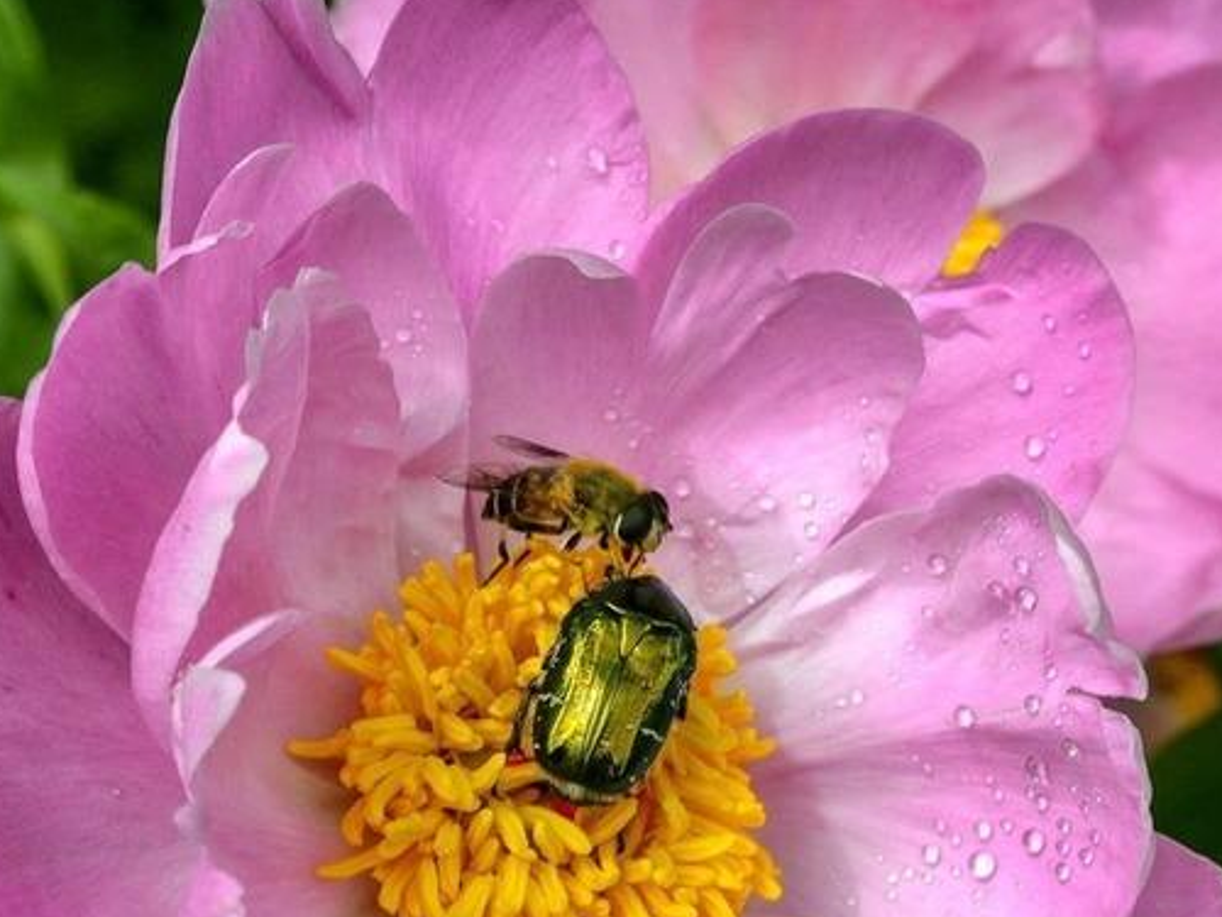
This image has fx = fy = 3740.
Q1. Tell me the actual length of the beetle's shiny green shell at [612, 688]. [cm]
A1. approximately 1.8 centimetres

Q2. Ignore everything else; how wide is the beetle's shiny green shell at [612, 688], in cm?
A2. approximately 1.1 centimetres

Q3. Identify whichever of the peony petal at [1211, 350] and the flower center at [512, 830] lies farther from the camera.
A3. the peony petal

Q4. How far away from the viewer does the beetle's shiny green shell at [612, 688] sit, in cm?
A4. approximately 28.0 centimetres

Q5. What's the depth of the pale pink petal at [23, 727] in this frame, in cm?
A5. approximately 26.7 centimetres

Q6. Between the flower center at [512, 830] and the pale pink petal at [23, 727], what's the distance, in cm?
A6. approximately 4.3 centimetres

